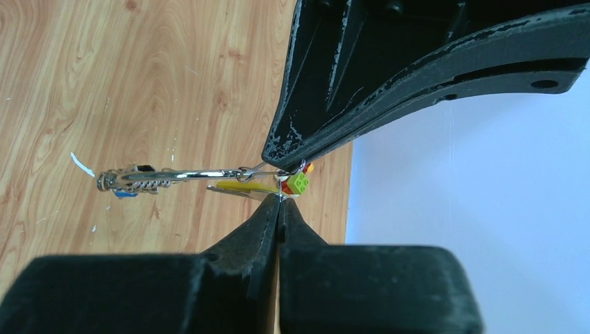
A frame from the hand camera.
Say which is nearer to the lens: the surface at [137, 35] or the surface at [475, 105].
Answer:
surface at [137, 35]
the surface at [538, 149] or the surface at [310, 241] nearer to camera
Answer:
surface at [310, 241]
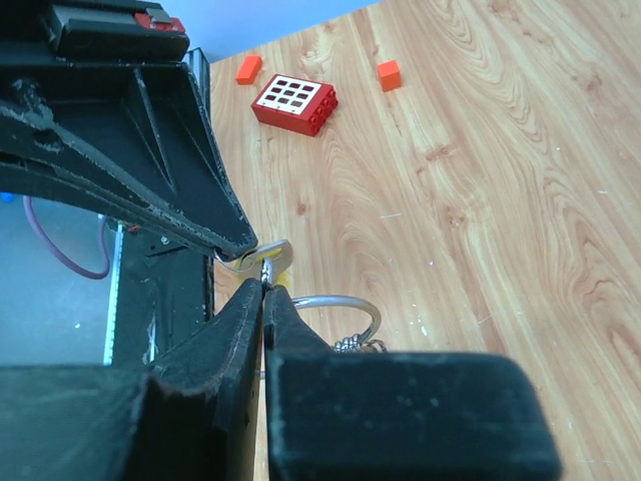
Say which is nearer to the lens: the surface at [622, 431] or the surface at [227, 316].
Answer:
surface at [227, 316]
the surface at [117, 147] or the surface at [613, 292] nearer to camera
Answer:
surface at [117, 147]
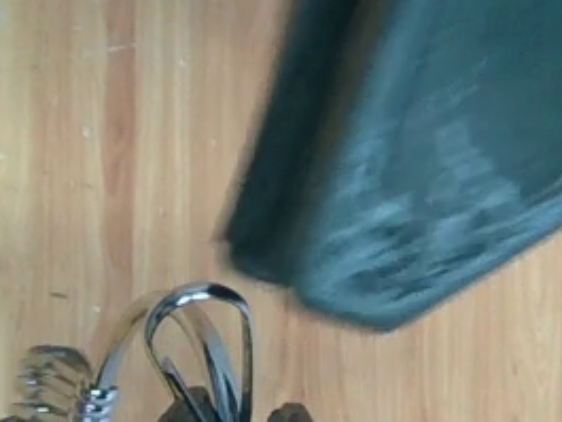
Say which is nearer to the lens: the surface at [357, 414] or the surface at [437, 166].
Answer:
surface at [437, 166]
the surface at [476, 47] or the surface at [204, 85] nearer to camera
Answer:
surface at [476, 47]
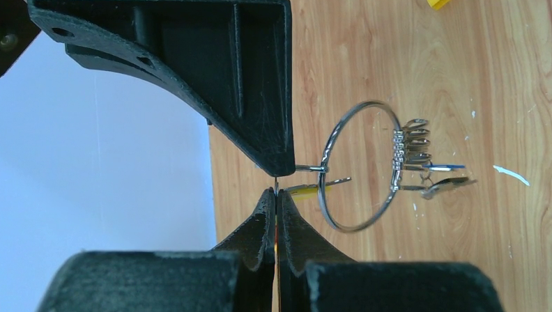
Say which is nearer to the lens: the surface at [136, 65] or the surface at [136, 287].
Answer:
surface at [136, 287]
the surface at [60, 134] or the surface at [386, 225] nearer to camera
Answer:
surface at [386, 225]
